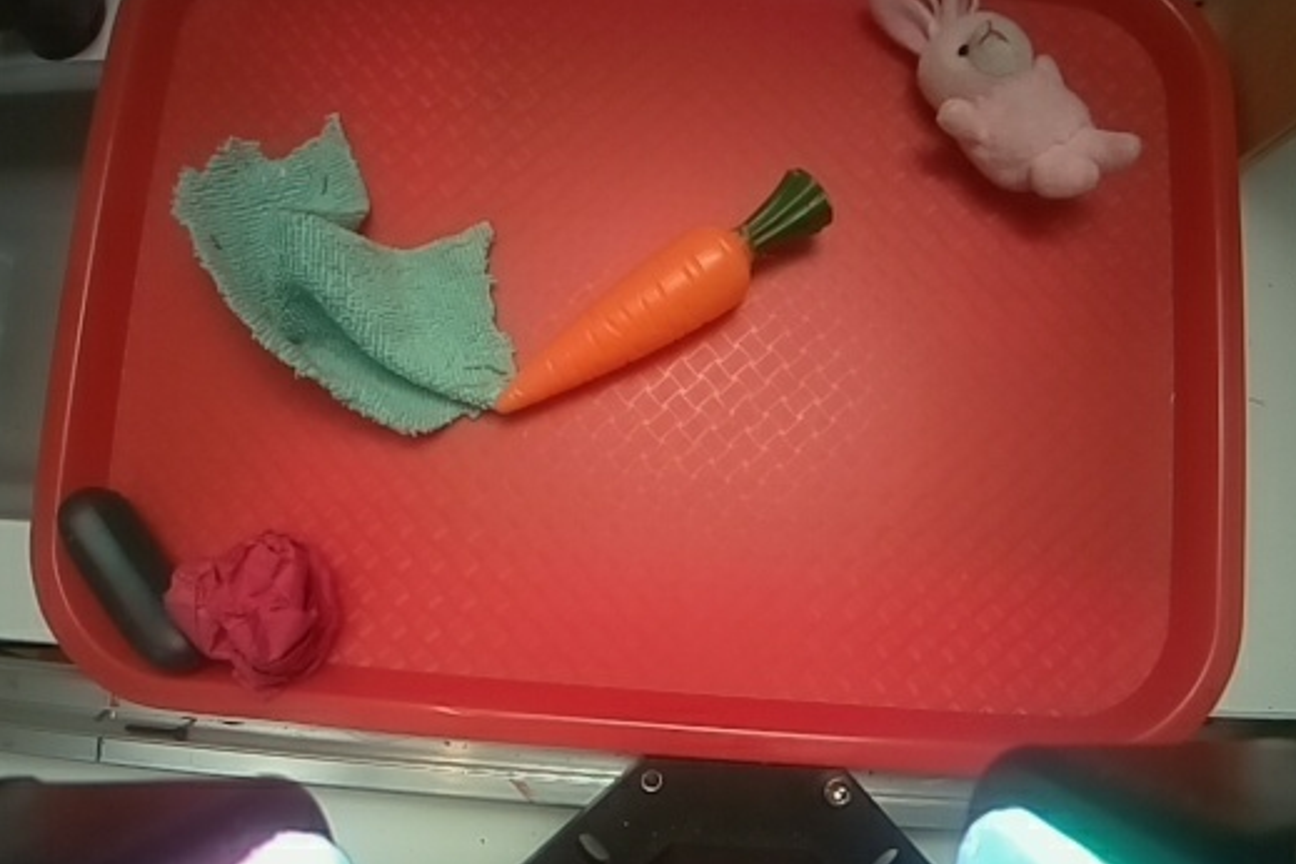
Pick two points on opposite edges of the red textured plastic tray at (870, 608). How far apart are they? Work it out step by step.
Actual span ≈ 42.1 cm
Opposite edges: (65, 290), (1239, 361)
Apparent span = sqrt((1239 - 65)^2 + (361 - 290)^2) = 1176 px
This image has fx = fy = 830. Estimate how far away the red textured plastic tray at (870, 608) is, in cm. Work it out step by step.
Distance from the camera = focal length * actual span / apparent span = 830 * 42.1 / 1176 = 29.7 cm
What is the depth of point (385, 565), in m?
0.29
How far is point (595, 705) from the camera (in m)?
0.28
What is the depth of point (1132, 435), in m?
0.29
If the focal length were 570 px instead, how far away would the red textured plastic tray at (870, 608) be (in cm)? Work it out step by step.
Distance from the camera = focal length * actual span / apparent span = 570 * 42.1 / 1176 = 20.4 cm
